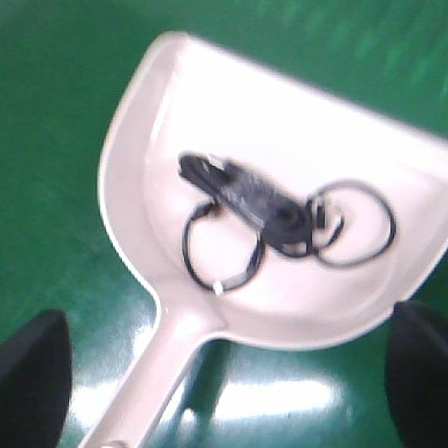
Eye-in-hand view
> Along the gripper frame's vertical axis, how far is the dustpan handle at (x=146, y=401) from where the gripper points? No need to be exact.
down by 14 cm
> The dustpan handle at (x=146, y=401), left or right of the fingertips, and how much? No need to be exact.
left by 4 cm
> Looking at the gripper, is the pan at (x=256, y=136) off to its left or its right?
right
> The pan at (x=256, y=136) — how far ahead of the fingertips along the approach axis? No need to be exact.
29 cm
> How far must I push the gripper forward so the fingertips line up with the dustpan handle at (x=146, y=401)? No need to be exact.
15 cm
